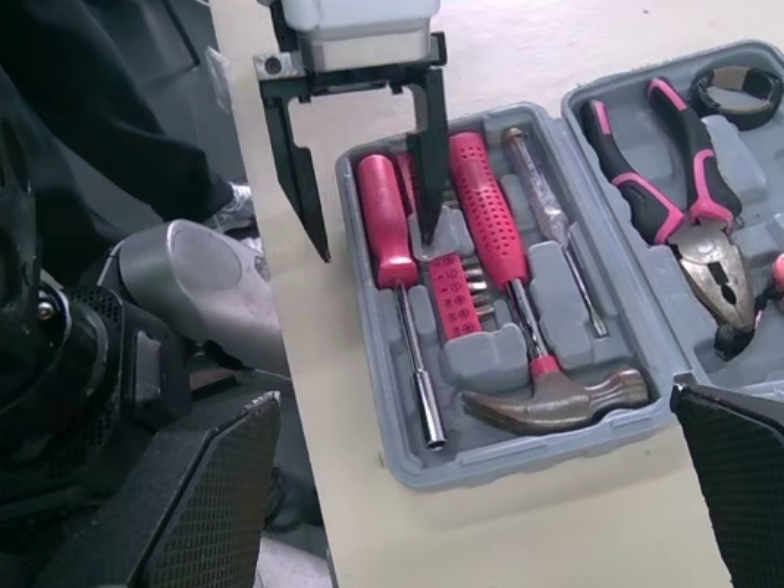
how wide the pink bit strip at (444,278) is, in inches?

approx. 0.7 inches

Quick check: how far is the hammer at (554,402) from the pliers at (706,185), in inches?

approx. 5.3 inches

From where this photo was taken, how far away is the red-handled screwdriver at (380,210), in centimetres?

approx. 29.9 centimetres

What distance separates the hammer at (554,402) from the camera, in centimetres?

approx. 24.1 centimetres

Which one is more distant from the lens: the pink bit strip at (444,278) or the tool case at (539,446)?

the pink bit strip

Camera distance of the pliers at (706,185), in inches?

approx. 11.0 inches

